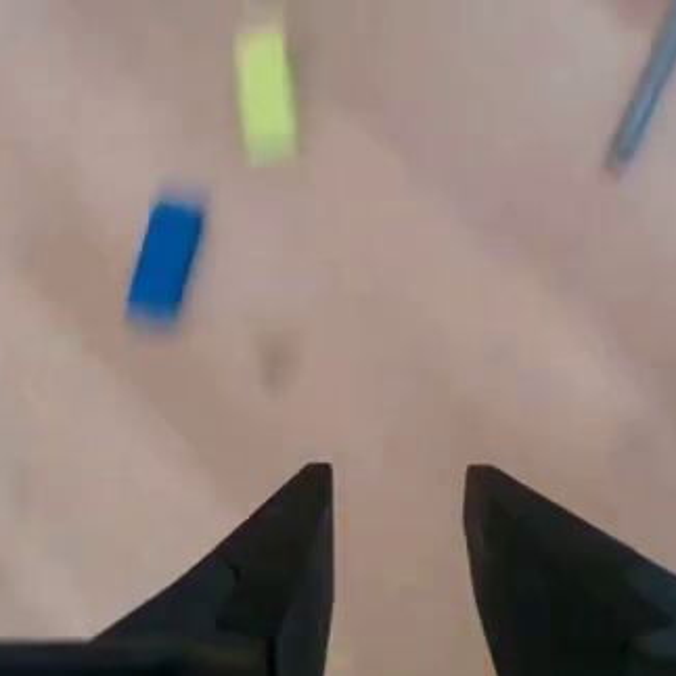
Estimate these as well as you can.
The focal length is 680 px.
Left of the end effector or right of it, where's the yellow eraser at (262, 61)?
Left, as far as I can tell.

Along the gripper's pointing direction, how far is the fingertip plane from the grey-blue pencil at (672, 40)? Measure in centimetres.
15.6 cm.

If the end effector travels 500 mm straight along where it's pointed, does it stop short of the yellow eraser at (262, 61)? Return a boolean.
false

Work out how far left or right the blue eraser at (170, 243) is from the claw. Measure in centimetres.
8.2 cm to the left or so.

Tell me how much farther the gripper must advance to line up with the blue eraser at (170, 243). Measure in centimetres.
It's 17.8 cm.

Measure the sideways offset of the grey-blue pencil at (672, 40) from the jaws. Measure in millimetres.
That's 98 mm to the right.

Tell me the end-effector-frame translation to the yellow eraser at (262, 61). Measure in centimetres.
Go 4.4 cm to the left, 7.6 cm up and 19.4 cm forward.

